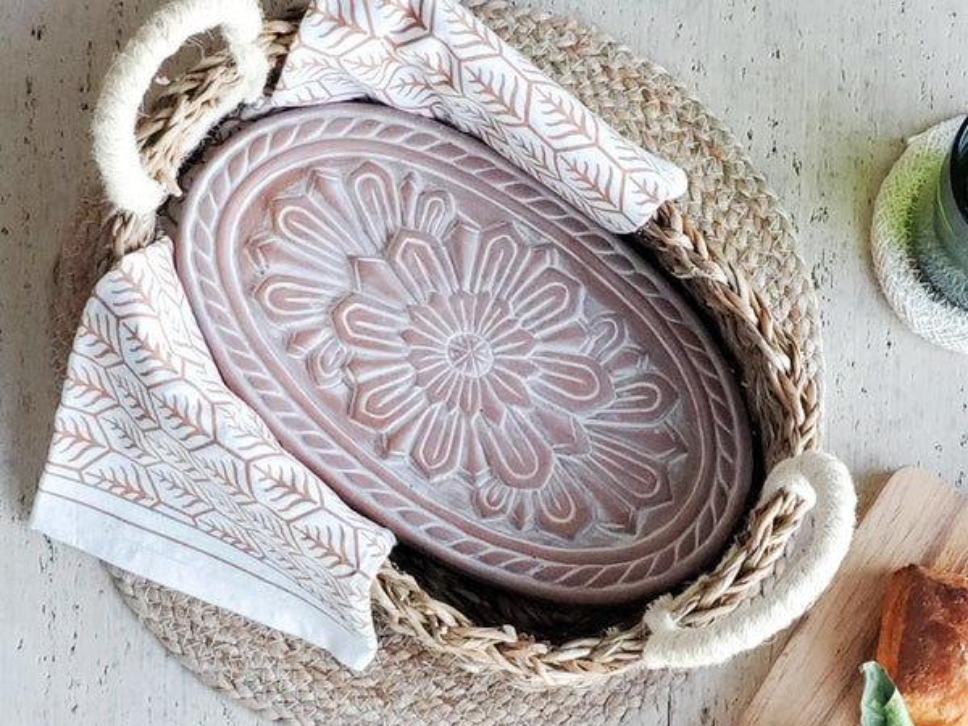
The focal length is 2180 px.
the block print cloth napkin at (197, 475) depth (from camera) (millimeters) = 884
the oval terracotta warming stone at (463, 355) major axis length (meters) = 0.271
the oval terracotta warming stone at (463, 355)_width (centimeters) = 15.7
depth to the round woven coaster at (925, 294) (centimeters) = 96.3
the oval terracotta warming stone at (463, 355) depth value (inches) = 36.5
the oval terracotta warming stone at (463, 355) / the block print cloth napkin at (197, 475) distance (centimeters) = 12.6
